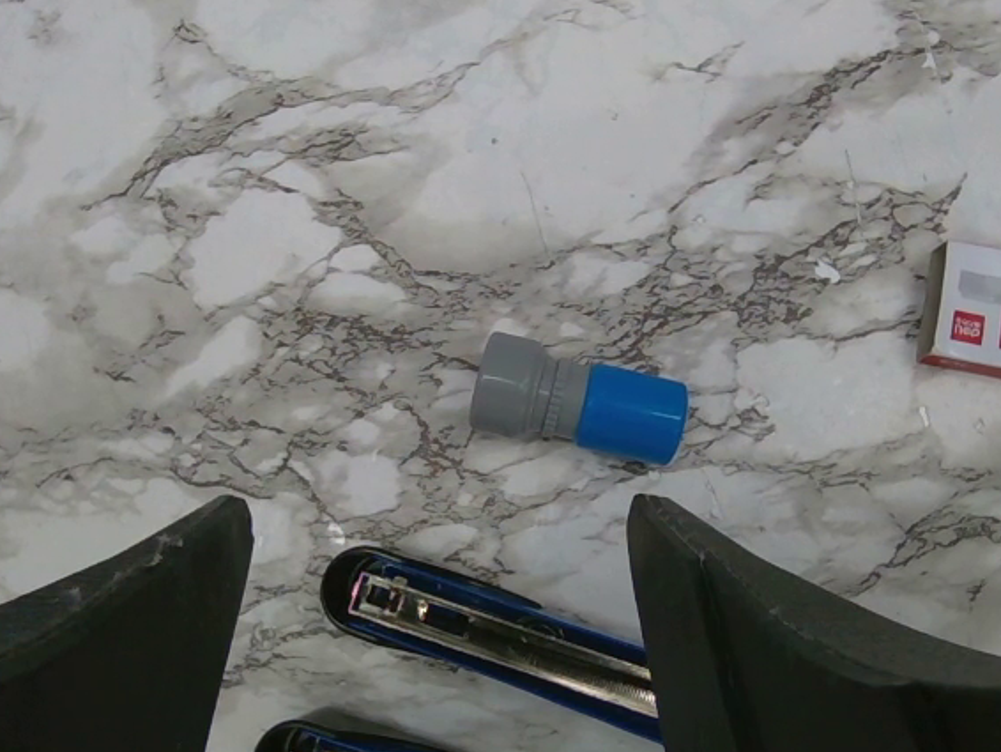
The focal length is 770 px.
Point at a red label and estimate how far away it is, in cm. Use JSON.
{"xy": [970, 322], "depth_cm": 24.1}
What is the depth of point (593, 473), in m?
0.256
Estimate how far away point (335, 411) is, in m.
0.268
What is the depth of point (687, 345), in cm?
26.0
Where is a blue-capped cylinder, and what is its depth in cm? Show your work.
Pixel: (600, 406)
Endpoints: (478, 378), (682, 429)
Apparent size = √((682 - 478)² + (429 - 378)²) = 210 px
Physical size ≈ 6.4 cm
Depth = focal length × physical size / apparent size = 770 × 6.4 / 210 = 23.5 cm
